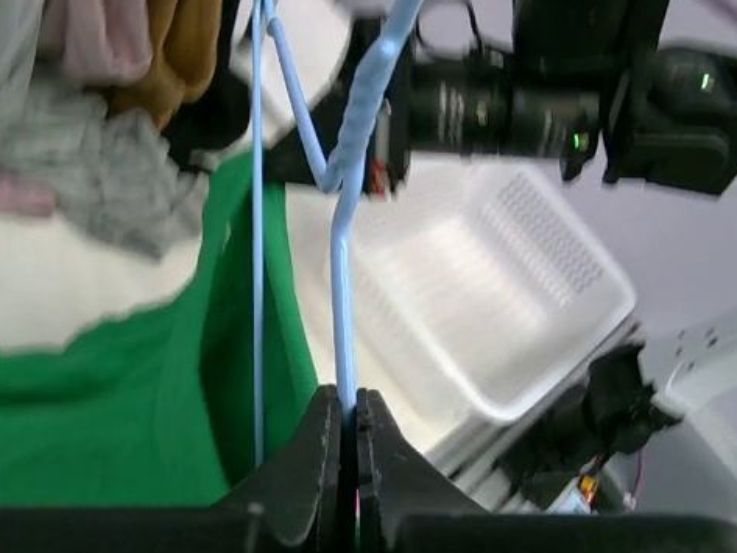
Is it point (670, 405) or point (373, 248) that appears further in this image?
point (373, 248)

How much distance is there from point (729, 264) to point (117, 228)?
74.0 centimetres

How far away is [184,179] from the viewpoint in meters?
0.585

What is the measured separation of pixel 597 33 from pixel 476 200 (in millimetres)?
499

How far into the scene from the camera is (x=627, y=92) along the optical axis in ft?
1.064

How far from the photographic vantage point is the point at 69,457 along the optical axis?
35.0 centimetres

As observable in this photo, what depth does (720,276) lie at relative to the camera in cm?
80.6

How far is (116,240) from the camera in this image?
20.76 inches

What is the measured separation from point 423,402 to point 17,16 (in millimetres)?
445

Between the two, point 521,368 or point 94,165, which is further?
point 521,368

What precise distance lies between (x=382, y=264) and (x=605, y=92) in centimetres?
38.6

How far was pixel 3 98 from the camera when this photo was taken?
431 mm

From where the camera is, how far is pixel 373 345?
594mm

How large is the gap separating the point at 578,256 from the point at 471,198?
154 millimetres

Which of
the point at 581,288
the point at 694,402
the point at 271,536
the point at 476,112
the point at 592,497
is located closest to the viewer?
the point at 271,536

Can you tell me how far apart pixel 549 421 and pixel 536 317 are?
16.9cm

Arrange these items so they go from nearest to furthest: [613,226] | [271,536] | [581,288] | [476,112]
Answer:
[271,536] < [476,112] < [581,288] < [613,226]

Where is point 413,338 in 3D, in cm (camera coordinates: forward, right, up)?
(53.3, 4.0, -5.5)

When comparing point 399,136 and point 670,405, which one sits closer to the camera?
point 399,136

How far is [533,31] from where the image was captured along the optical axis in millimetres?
310

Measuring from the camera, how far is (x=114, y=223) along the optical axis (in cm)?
52.7

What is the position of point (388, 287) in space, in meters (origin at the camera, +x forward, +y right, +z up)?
(0.523, 0.017, -0.010)

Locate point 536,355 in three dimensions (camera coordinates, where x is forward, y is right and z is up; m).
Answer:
(0.686, 0.191, -0.091)
